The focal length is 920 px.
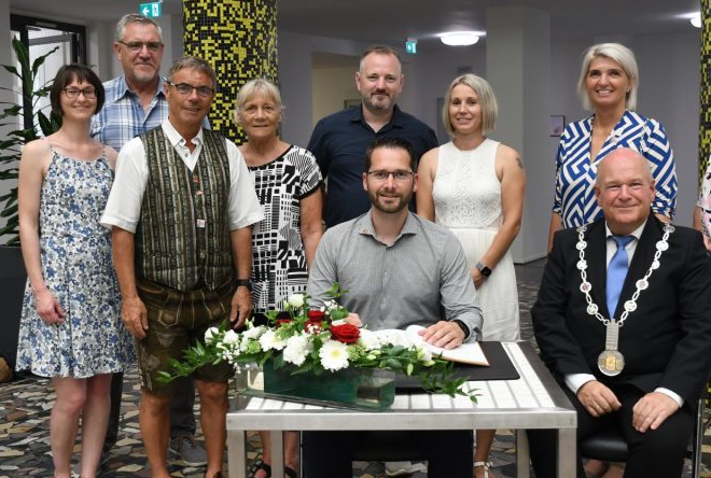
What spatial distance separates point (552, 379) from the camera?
8.61ft

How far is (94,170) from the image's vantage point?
358 centimetres

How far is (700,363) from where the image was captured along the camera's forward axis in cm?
292

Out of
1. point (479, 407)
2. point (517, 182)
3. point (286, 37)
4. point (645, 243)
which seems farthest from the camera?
point (286, 37)

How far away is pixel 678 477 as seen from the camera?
9.33ft

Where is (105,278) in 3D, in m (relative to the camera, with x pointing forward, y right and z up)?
(3.59, -0.97, -0.15)

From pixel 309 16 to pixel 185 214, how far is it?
356 inches

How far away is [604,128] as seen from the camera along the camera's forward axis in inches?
146

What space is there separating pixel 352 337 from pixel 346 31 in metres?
11.8

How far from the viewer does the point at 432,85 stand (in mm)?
16723

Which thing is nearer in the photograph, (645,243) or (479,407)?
(479,407)

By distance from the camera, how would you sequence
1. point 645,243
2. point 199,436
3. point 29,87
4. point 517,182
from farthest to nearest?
point 29,87
point 199,436
point 517,182
point 645,243

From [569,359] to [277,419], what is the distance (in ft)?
3.78

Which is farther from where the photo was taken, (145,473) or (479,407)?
(145,473)

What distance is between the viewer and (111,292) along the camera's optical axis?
11.8 ft

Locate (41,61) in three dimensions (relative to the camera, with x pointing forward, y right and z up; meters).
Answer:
(6.93, -2.36, 1.33)

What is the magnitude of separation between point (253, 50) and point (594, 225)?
9.83ft

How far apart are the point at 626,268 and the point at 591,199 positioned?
1.95ft

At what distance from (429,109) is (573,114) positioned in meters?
2.67

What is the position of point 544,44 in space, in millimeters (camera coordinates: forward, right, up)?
(11892, 2427, 2497)

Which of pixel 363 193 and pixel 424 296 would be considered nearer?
pixel 424 296

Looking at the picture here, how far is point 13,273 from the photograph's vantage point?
638 centimetres

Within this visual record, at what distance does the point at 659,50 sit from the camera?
48.2ft
